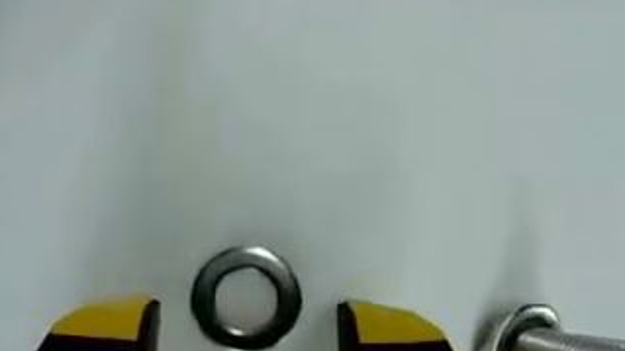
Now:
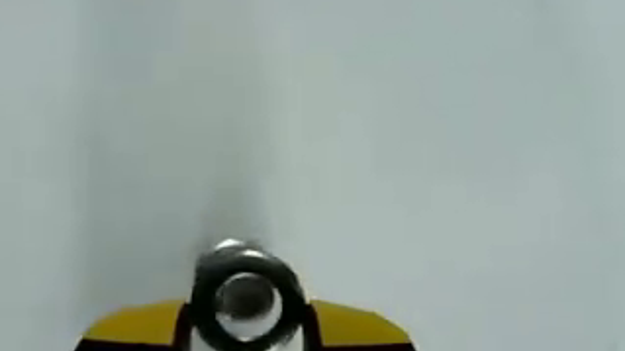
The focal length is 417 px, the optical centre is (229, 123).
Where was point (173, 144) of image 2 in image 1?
[476, 178]
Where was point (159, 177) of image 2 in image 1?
[457, 218]
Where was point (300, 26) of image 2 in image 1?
[586, 71]
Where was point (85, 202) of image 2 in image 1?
[358, 236]
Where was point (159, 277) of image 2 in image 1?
hidden
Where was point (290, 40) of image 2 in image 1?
[580, 84]
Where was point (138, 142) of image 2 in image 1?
[438, 166]
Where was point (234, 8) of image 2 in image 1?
[532, 31]
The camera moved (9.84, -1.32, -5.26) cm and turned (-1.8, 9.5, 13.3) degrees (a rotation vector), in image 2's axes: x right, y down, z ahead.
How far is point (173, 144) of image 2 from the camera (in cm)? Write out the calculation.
In image 1: (476, 178)
Lens distortion: too large to triangulate
Depth ≈ 20.2 cm
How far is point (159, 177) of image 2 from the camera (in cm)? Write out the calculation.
In image 1: (457, 218)
Lens distortion: too large to triangulate
Depth ≈ 19.7 cm
